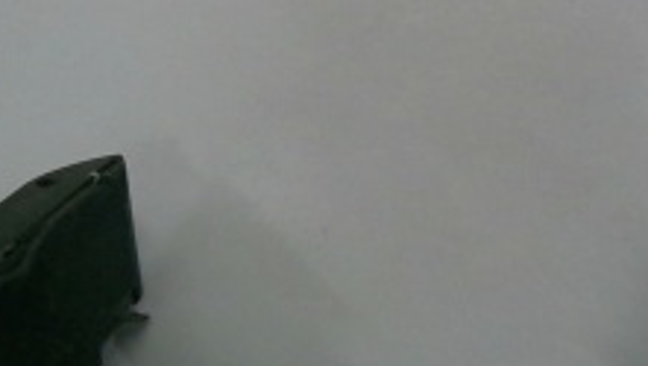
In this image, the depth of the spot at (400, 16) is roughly 11.5 centimeters.
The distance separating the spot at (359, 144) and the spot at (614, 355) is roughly 5.1 centimeters.
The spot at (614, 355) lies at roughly 9.1 centimeters from the camera.
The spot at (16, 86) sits 11.8 centimeters from the camera.
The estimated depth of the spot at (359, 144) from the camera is 10.6 centimeters.
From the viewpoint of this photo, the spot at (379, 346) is 9.5 centimeters away.
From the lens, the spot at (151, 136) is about 11.2 centimeters away.
